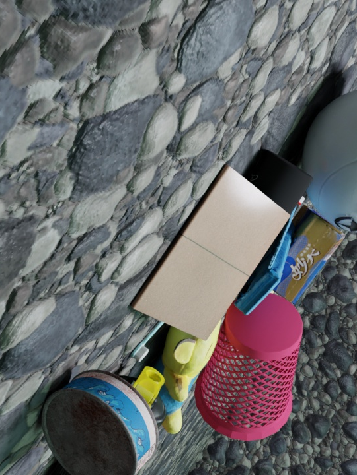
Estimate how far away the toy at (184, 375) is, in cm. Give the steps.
Opposite edges: (221, 319), (175, 433)
Real size ≈ 20.0 cm
Apparent size = sqrt((221 - 175)^2 + (433 - 319)^2) = 123 px
Focal length ≈ 610 px
Depth = focal length * real size / apparent size = 610 * 20.0 / 123 = 99.2 cm
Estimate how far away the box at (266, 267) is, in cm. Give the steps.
Opposite edges: (299, 206), (235, 307)
Real size ≈ 19.8 cm
Apparent size = sqrt((299 - 235)^2 + (307 - 206)^2) = 120 px
Depth = focal length * real size / apparent size = 610 * 19.8 / 120 = 100.7 cm
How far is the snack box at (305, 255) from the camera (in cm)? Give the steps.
Opposite edges: (325, 220), (274, 292)
Real size ≈ 16.6 cm
Apparent size = sqrt((325 - 274)^2 + (292 - 220)^2) = 88 px
Depth = focal length * real size / apparent size = 610 * 16.6 / 88 = 115.1 cm
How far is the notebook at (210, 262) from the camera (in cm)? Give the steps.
Opposite edges: (259, 188), (167, 324)
Real size ≈ 21.3 cm
Apparent size = sqrt((259 - 167)^2 + (324 - 188)^2) = 164 px
Depth = focal length * real size / apparent size = 610 * 21.3 / 164 = 79.2 cm
